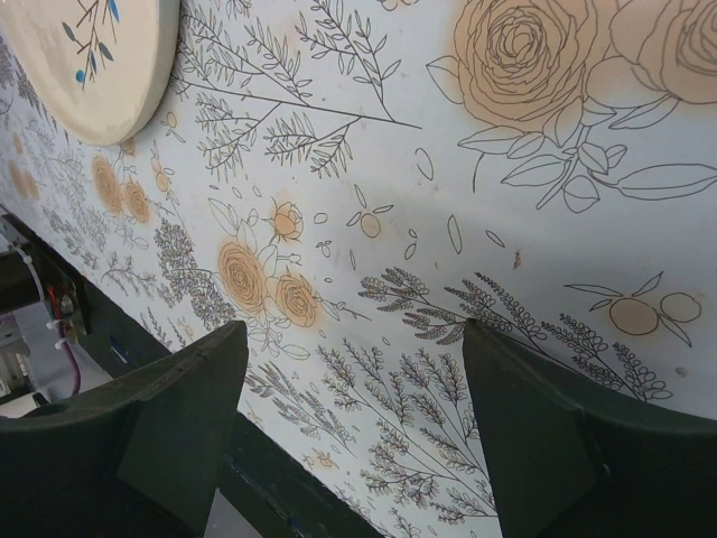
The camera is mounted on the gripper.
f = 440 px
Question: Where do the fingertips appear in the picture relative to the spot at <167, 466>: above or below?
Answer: Above

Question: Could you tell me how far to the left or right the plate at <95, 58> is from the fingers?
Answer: Left by 14.1 centimetres

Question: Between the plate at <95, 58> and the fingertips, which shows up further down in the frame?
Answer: The fingertips

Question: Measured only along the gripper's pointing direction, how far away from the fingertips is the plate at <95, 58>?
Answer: 15.8 centimetres

